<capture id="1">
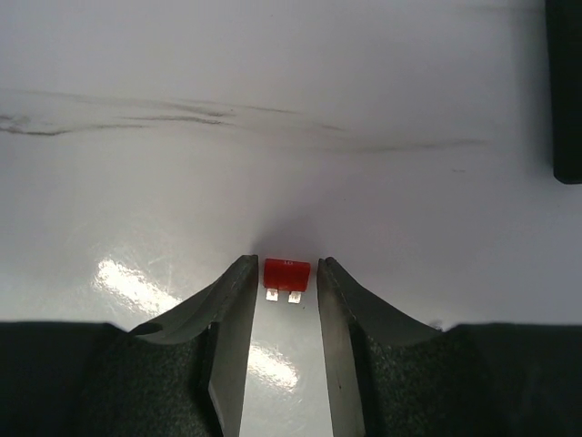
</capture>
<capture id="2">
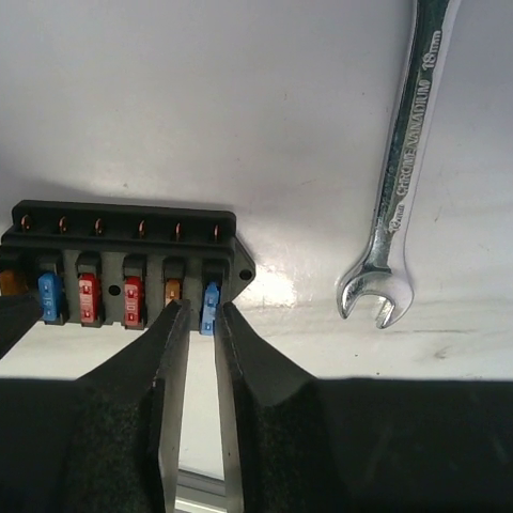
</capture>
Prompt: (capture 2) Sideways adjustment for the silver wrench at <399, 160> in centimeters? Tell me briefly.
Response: 8.1 centimeters right, roughly.

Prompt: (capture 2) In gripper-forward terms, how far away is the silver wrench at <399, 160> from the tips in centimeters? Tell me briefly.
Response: About 5.4 centimeters.

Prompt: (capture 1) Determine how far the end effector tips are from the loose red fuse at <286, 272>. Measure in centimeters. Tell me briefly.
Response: Around 0.5 centimeters, I'd say.

